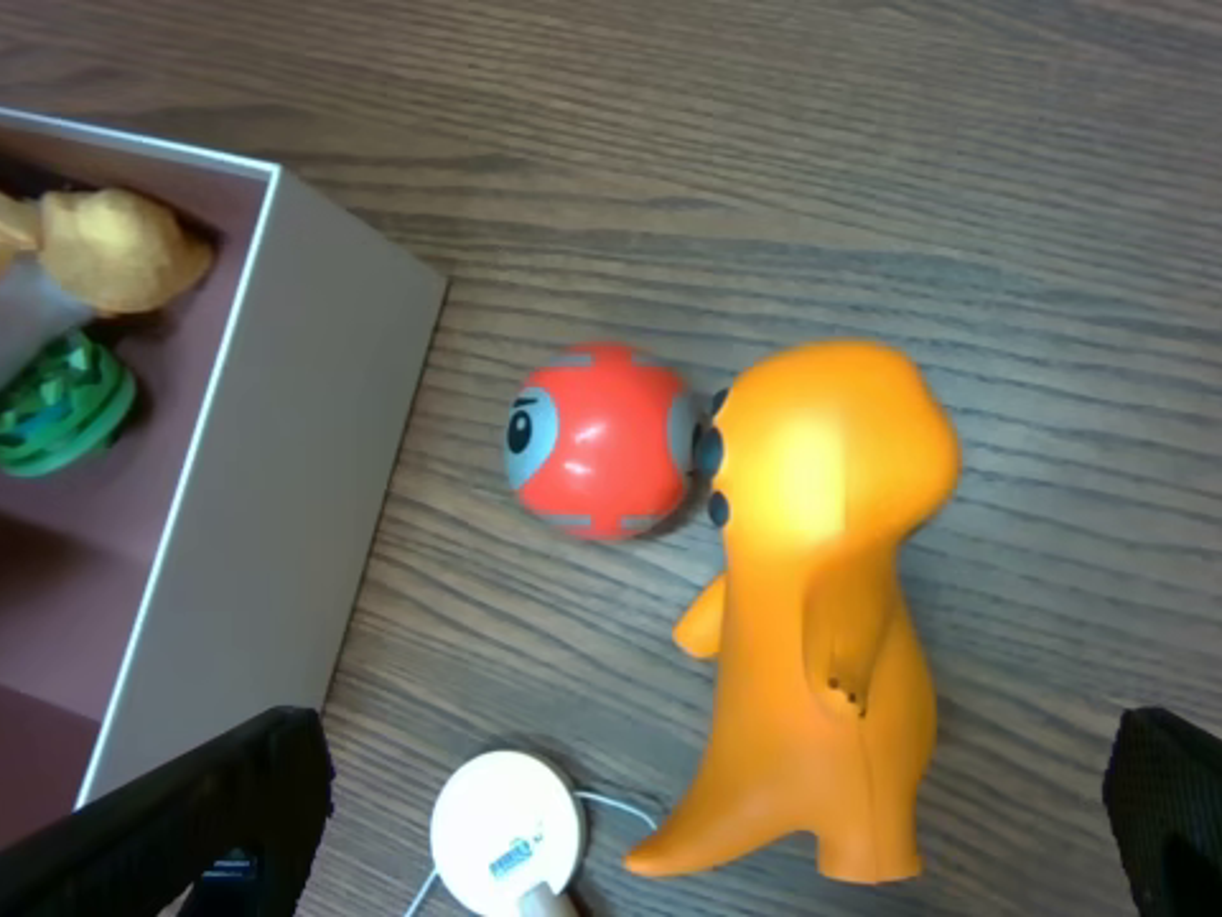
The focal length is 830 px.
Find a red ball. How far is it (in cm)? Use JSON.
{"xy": [602, 419], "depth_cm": 22.6}
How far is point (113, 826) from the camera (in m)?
0.07
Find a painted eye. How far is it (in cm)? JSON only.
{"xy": [535, 419], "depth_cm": 22.8}
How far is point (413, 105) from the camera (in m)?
0.31
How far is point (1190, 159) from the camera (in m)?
0.26
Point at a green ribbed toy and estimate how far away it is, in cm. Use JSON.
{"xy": [54, 419], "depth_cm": 27.6}
